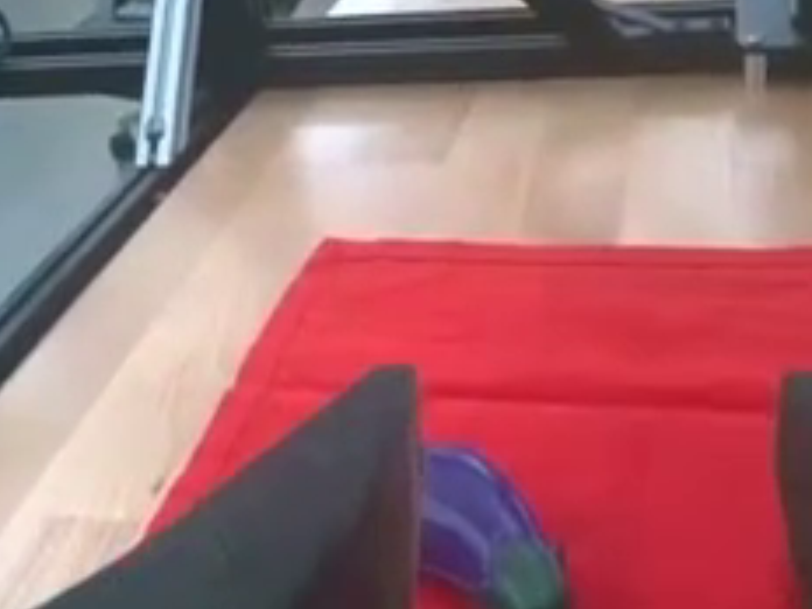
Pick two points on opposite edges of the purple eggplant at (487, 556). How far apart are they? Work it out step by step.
Physical size ≈ 3.0 cm
Endpoints: (460, 593), (528, 504)
Size in the image = √((528 − 460)² + (593 − 504)²) = 112 px
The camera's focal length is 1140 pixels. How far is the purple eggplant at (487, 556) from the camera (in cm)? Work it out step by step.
Depth = focal length × physical size / size in the image = 1140 × 3.0 / 112 = 30.5 cm
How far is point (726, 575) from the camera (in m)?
0.32
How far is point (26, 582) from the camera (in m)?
0.35
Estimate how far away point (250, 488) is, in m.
0.08
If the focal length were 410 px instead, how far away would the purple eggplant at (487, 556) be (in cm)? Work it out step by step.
Depth = focal length × physical size / size in the image = 410 × 3.0 / 112 = 11.0 cm
